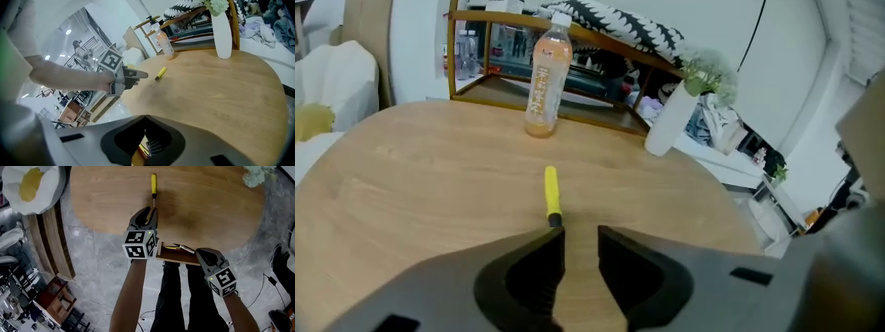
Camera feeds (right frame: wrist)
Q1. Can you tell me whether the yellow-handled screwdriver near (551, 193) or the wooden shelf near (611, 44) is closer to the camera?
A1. the yellow-handled screwdriver

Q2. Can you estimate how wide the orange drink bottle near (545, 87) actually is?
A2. about 5.6 centimeters

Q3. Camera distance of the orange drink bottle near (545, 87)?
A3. about 24.1 centimeters

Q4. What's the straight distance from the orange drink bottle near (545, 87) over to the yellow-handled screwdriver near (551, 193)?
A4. about 16.7 centimeters

